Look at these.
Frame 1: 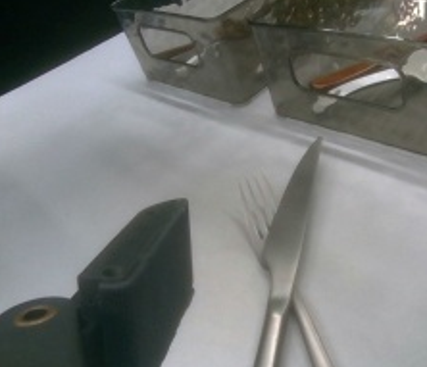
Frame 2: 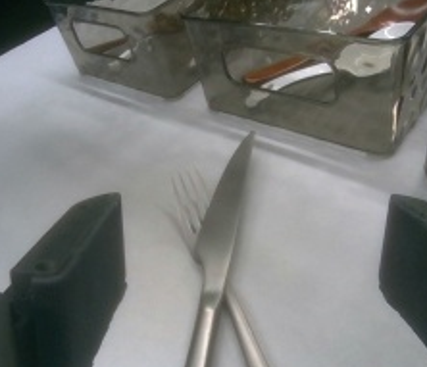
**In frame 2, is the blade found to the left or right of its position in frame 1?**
Left

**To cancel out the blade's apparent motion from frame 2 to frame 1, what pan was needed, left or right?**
Right

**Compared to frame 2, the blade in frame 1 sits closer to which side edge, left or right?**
Right

